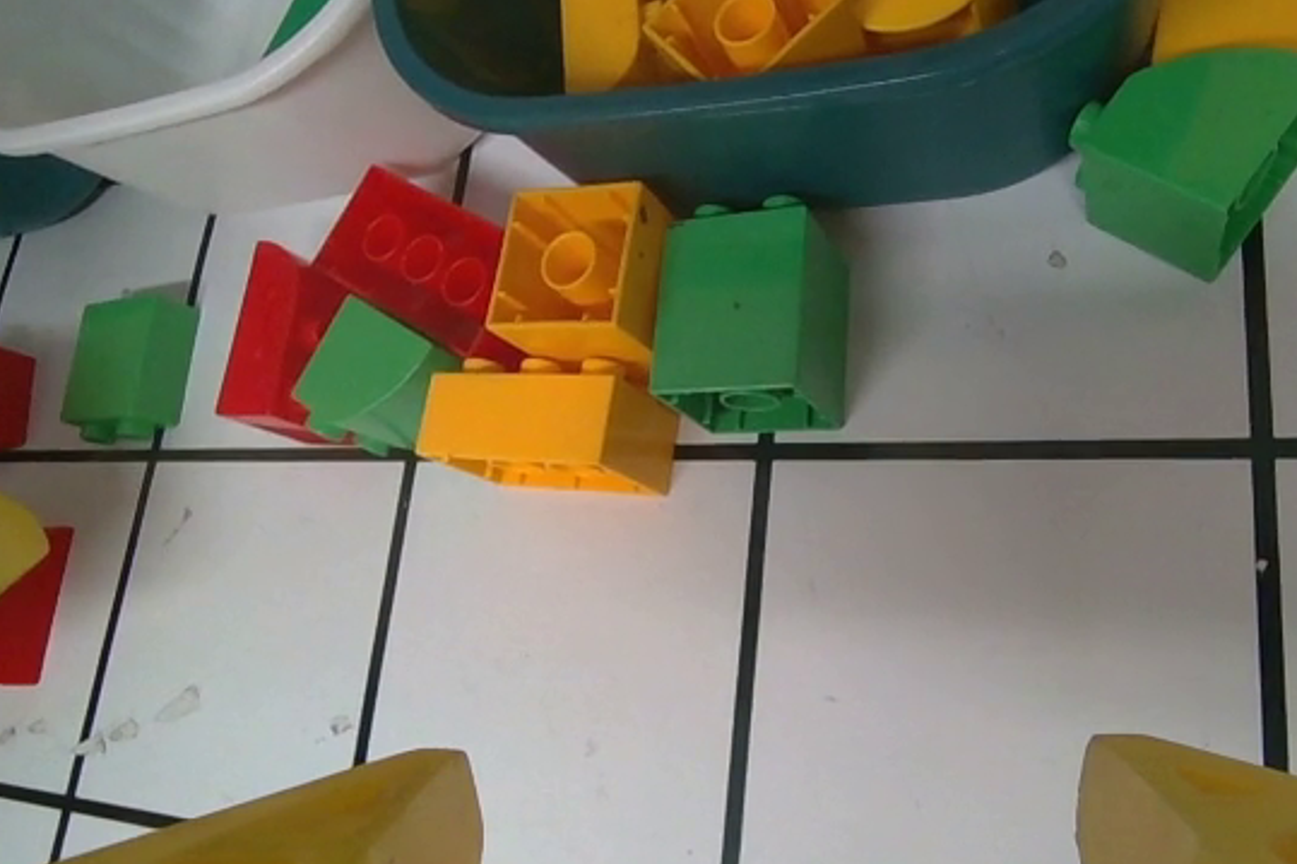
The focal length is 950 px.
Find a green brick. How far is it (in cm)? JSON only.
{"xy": [749, 354], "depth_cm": 18.6}
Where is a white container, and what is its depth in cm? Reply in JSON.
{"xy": [123, 34], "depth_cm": 30.3}
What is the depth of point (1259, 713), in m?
0.166
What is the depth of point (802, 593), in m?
0.202
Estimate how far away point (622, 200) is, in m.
0.196
